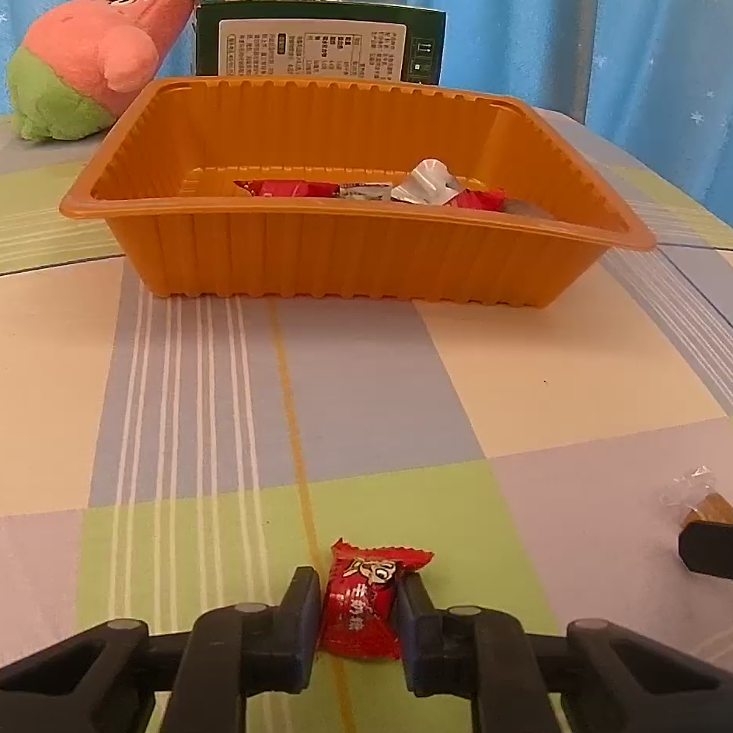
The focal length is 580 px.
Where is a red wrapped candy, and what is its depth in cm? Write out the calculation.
Pixel: (365, 609)
Endpoints: (365, 660), (383, 547)
Size in the image = sqrt((383 - 365)^2 + (660 - 547)^2) = 114 px
Physical size ≈ 3.2 cm
Distance from the camera = focal length * physical size / size in the image = 580 * 3.2 / 114 = 16.3 cm
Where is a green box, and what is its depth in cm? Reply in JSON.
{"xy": [317, 36], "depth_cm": 37.3}
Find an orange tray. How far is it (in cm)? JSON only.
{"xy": [361, 262], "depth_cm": 25.6}
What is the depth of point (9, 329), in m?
0.244
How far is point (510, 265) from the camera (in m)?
0.260
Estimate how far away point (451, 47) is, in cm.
68.7
